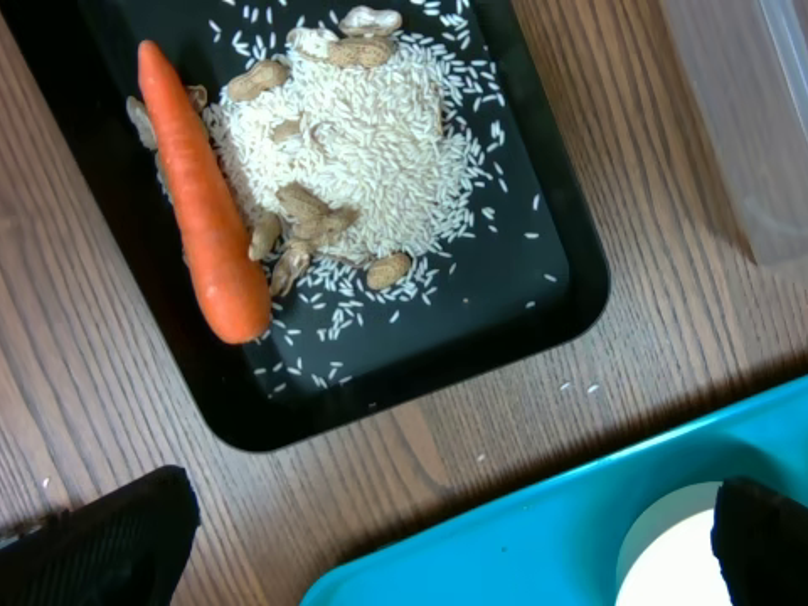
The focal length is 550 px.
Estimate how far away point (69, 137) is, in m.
0.224
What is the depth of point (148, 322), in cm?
27.8
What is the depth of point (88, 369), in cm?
28.4
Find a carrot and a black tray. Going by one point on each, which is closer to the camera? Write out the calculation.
Carrot: at (228, 276), depth ≈ 24.0 cm
Black tray: at (463, 335), depth ≈ 26.8 cm
Comparison: 24.0 < 26.8
Closer: carrot
